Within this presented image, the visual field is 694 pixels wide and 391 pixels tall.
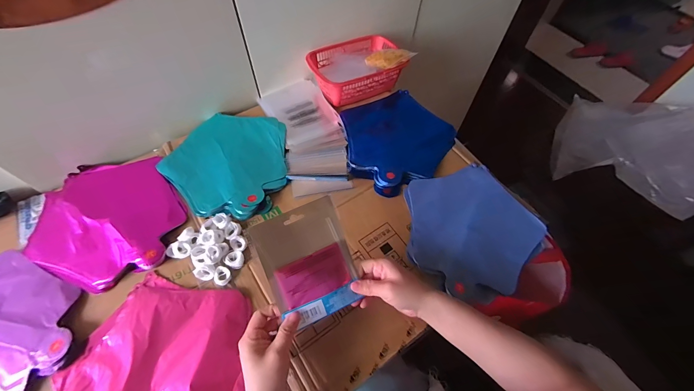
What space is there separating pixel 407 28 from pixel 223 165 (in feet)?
2.017

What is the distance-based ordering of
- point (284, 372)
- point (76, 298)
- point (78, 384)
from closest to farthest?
1. point (284, 372)
2. point (78, 384)
3. point (76, 298)

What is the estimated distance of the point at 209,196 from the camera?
55.0cm

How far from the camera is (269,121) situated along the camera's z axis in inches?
25.67

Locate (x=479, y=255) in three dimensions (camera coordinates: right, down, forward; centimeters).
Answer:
(22.9, 10.3, 51.9)

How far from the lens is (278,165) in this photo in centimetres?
58.9

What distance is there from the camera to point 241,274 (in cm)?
48.5

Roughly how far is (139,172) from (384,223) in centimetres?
48.6

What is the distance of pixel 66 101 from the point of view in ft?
1.666

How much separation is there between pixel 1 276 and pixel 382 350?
602mm

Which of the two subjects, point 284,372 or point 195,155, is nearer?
point 284,372

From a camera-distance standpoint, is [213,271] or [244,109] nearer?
[213,271]

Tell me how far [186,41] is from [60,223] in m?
0.405

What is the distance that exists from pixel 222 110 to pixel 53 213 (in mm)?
362

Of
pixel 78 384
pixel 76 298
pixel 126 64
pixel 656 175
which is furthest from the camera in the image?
pixel 656 175

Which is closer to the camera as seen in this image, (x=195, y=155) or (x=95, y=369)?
(x=95, y=369)

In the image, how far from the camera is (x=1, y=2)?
1.211 feet

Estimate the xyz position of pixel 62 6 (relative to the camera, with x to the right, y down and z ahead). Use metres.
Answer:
(-0.384, -0.254, 0.406)

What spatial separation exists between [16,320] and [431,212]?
0.659 metres

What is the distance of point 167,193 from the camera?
56.1cm

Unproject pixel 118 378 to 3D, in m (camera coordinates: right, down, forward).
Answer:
(-0.303, 0.243, 0.399)

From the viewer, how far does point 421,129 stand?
2.185 ft

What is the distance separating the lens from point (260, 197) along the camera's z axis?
53.9cm
